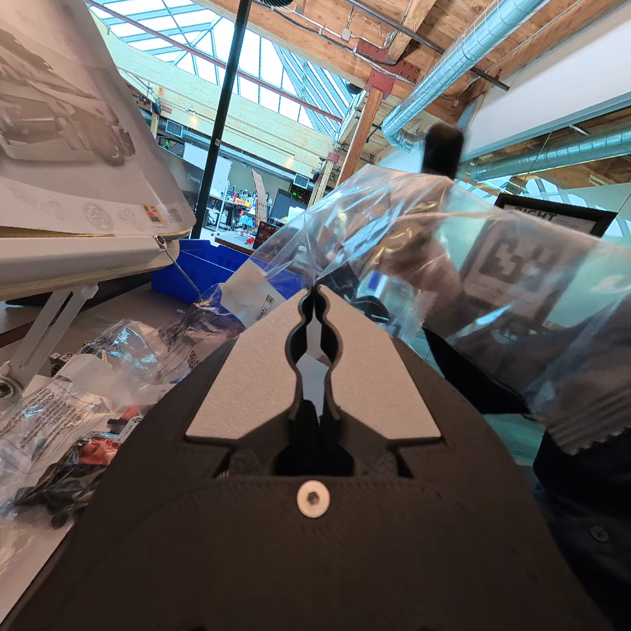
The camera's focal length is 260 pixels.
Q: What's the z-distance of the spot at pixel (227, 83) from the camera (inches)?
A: 51 inches
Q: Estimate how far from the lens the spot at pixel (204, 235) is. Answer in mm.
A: 4774 millimetres
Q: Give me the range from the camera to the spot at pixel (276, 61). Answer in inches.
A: 195 inches
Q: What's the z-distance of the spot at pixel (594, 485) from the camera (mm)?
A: 292 millimetres
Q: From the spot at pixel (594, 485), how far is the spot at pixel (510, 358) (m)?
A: 0.28 metres
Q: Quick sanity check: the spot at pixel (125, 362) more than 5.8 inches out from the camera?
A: yep
